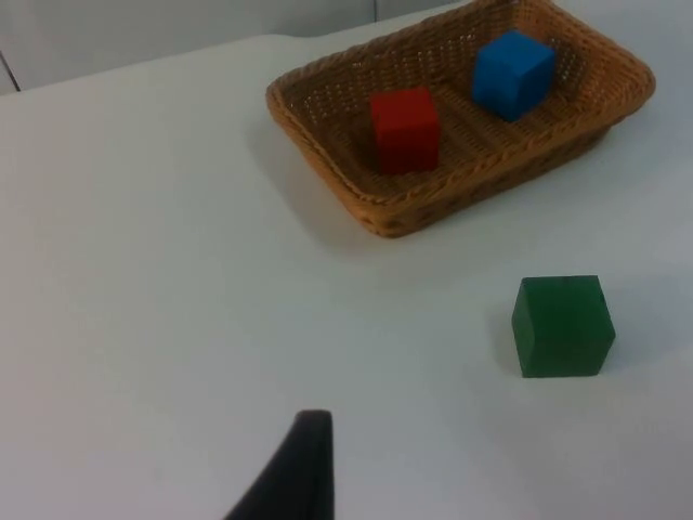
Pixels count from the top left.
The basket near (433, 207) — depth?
514 mm
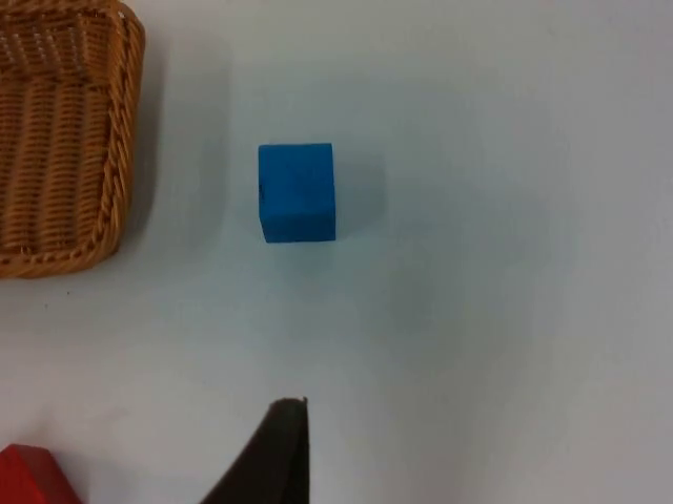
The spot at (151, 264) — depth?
443 mm
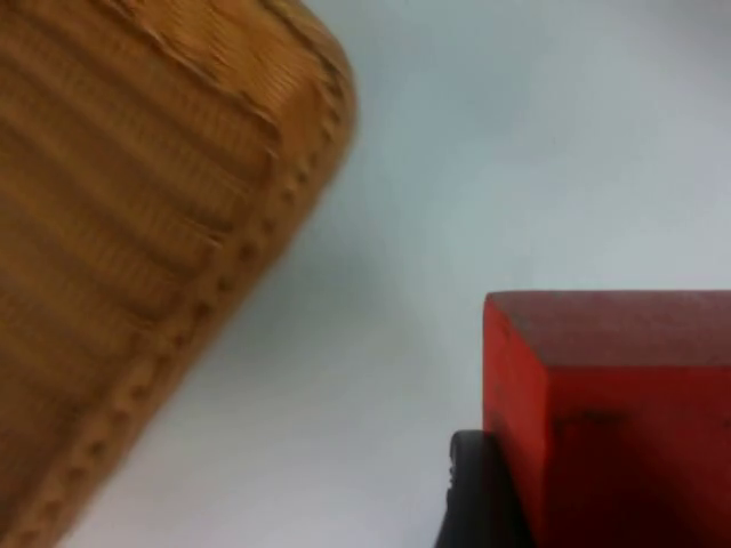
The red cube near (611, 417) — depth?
79 mm
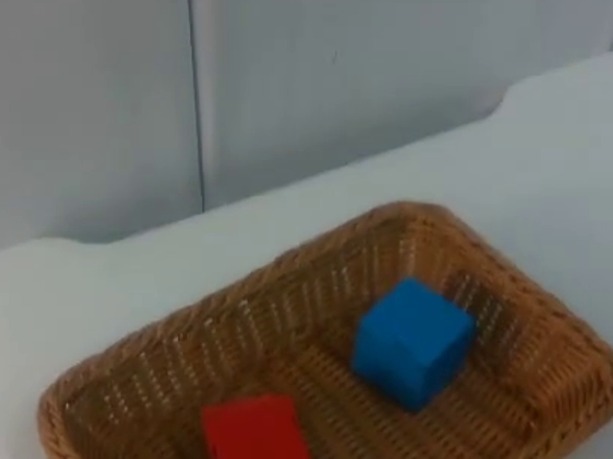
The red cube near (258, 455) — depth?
479 mm
